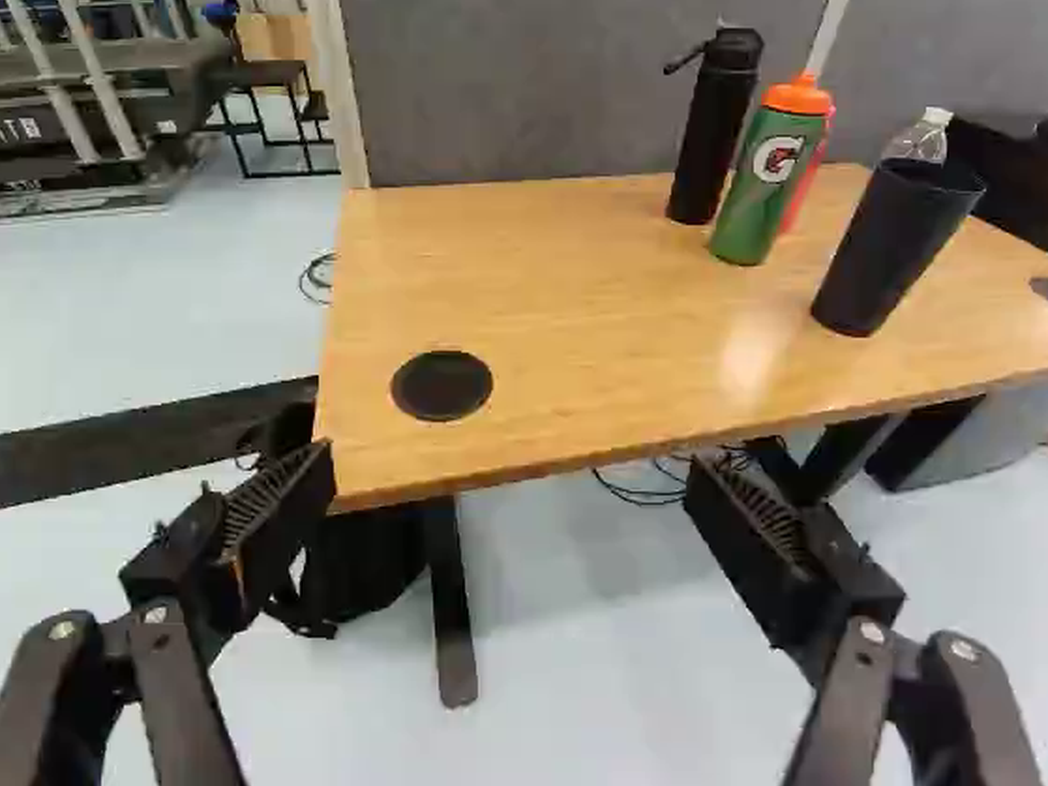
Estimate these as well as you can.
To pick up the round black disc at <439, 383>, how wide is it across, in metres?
Approximately 0.093 metres.
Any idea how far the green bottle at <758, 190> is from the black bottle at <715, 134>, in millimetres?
Approximately 129 millimetres.
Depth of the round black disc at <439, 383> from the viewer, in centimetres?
Approximately 41.4 centimetres.
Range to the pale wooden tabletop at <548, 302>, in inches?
Approximately 20.7 inches.
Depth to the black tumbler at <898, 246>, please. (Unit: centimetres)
Approximately 42.1 centimetres.
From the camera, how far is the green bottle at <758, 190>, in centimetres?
Approximately 54.6 centimetres.
